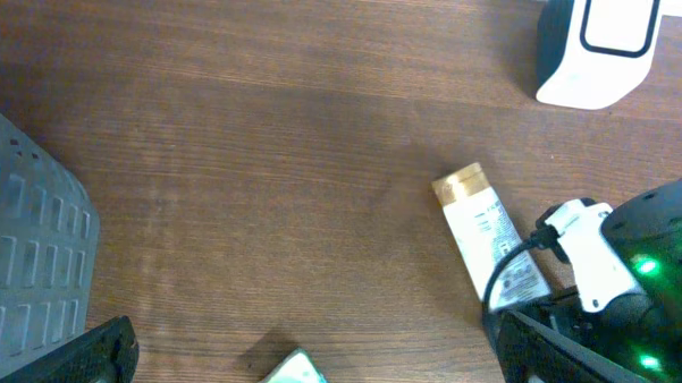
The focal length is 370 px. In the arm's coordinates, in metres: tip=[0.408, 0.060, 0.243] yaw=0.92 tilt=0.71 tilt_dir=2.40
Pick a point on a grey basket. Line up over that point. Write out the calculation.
Grey basket: at (27, 220)
Where the gripper would land: (297, 308)
Offset right in the image ~ -0.162 m
Offset up in the image ~ 0.051 m
Image right, in the arm's axes = (cos(yaw), sin(yaw)) = (cos(0.92), sin(0.92)) = (0.606, 0.796)
Image up, in the arm's axes = (-sin(yaw), cos(yaw)) = (-0.796, 0.606)
Move = offset right * image right + offset up * image up = -0.162 * (0.606, 0.796) + 0.051 * (-0.796, 0.606) = (-0.139, -0.098) m
Target = tip + move = (0.408, 0.060) + (-0.139, -0.098) = (0.269, -0.038) m
Length of the move = sqrt((-0.139)**2 + (-0.098)**2) = 0.170 m
Lined up before the move (within 0.02 m)? 0.170 >= 0.02, so no
